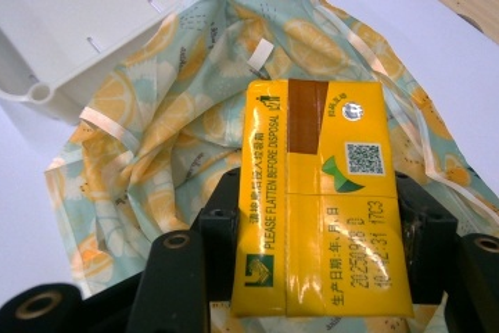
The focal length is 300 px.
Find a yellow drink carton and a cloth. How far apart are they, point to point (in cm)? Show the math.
Yellow drink carton: pixel (322, 267), depth ≈ 7.2 cm
Cloth: pixel (150, 150), depth ≈ 18.4 cm
Difference in the image plane ≈ 9.7 cm
Depth difference = 18.4 - 7.2 = 11.2 cm
Straight-line distance = sqrt(difference in the image plane^2 + depth difference^2) = sqrt(9.7^2 + 11.2^2) = 14.8 cm
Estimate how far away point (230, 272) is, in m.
0.074
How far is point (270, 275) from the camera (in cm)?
7.1
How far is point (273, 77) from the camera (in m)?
0.214
